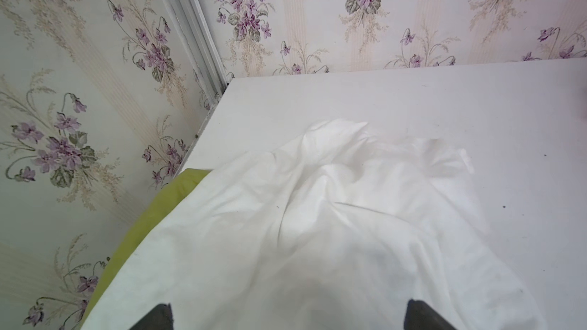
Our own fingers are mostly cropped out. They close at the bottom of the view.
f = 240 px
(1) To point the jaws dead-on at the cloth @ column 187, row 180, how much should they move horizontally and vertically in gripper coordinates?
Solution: left by 5.0 inches, down by 2.0 inches
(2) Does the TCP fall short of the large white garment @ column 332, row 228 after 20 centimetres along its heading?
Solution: no
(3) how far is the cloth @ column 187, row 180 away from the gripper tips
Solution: around 9.9 inches
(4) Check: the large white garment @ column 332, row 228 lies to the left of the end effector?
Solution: no
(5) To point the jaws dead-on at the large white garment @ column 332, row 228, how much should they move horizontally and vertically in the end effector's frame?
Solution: right by 1.6 inches, down by 1.9 inches
